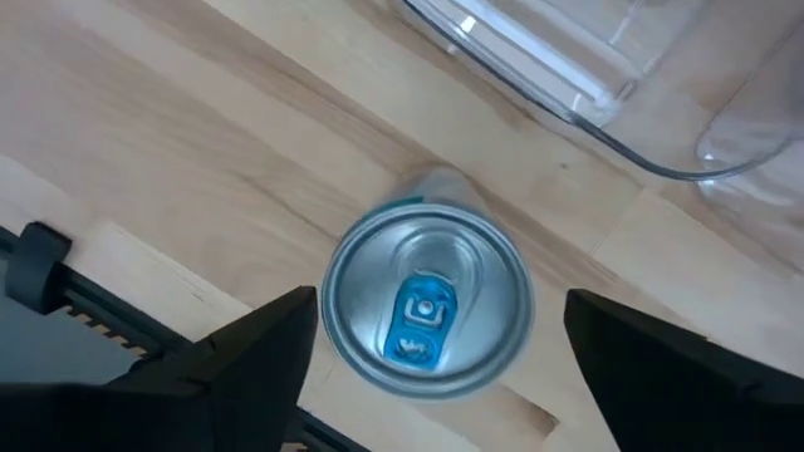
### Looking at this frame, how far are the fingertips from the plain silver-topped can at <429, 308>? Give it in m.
0.010

